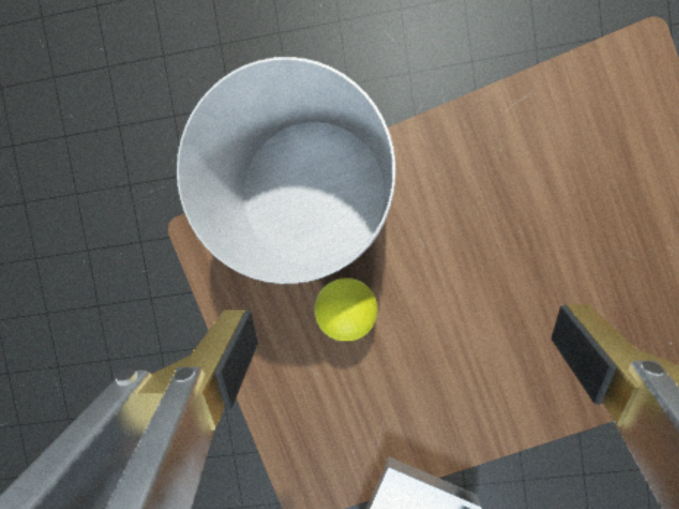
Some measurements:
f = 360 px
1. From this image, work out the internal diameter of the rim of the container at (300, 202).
12.5 cm
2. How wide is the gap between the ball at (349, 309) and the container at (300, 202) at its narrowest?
0.9 cm
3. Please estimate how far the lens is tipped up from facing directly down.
8°
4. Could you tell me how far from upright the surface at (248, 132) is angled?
6°
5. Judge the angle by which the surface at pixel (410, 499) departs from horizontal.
0°
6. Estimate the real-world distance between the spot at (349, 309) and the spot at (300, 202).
9.9 cm
